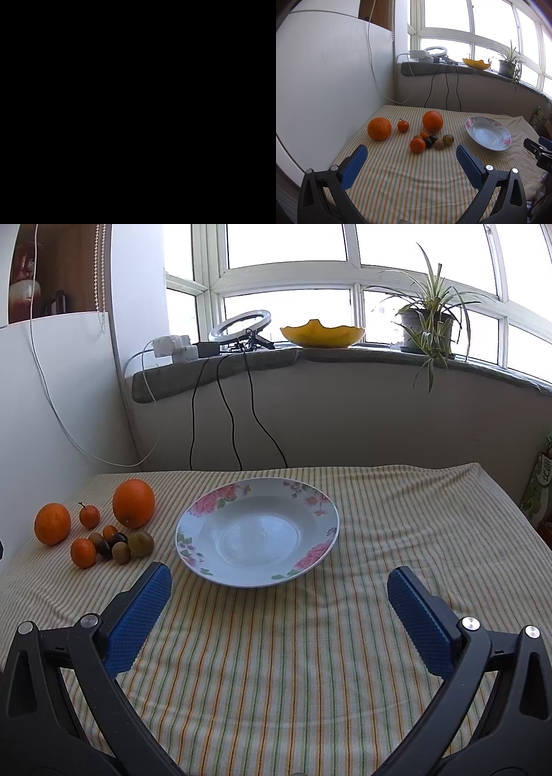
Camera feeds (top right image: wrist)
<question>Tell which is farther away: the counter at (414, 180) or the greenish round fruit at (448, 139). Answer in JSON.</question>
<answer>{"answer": "greenish round fruit"}</answer>
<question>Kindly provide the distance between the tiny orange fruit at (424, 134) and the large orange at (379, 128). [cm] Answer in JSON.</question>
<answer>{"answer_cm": 12.9}</answer>
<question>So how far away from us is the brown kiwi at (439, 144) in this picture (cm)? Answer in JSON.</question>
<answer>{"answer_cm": 26.6}</answer>
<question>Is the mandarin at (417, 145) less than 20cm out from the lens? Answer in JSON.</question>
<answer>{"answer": false}</answer>
